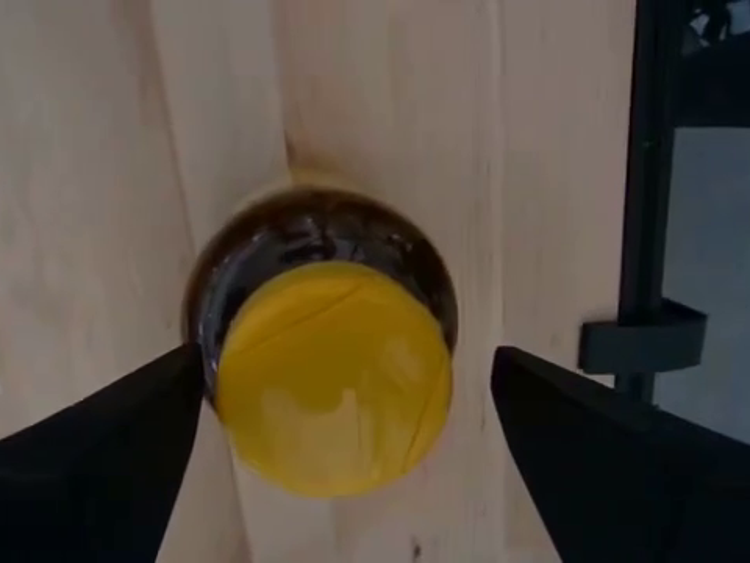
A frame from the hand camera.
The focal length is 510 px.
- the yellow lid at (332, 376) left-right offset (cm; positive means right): -0.6
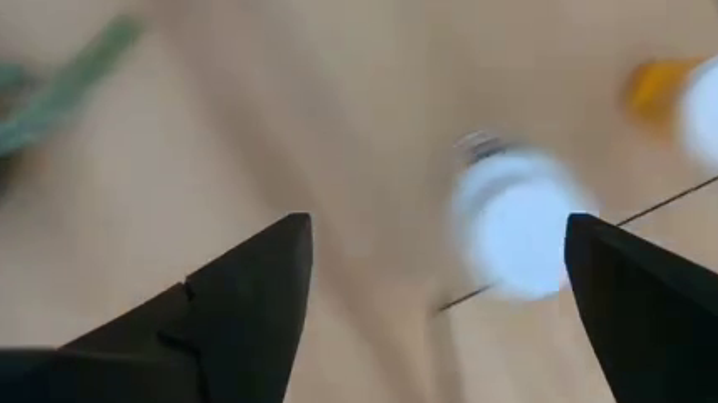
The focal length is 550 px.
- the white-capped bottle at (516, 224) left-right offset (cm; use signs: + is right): +3.2
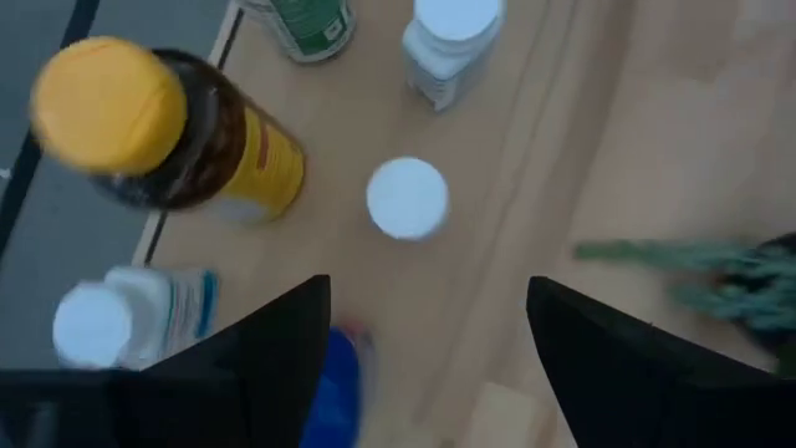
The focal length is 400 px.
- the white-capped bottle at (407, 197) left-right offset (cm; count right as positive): -0.7
